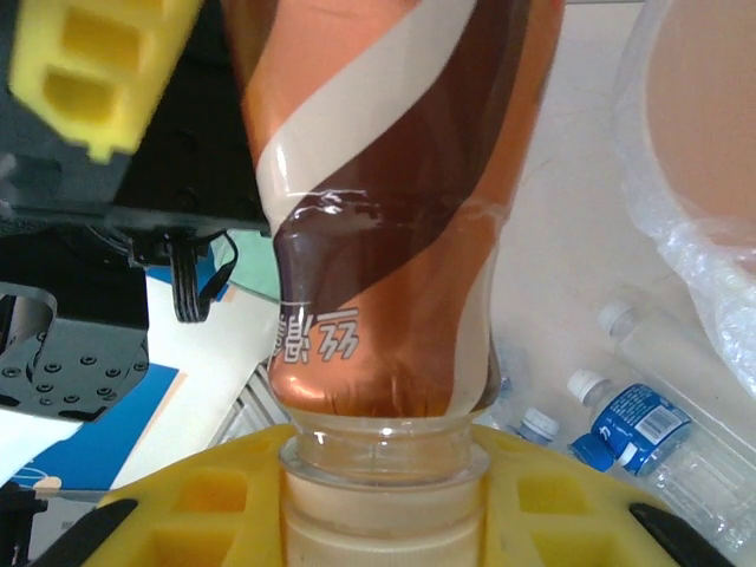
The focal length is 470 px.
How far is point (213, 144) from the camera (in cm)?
11.7
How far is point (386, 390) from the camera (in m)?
0.07
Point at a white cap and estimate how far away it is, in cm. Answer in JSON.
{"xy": [584, 380], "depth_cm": 44.1}
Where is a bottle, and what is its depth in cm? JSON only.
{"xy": [678, 461], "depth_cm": 38.2}
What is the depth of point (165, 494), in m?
0.07
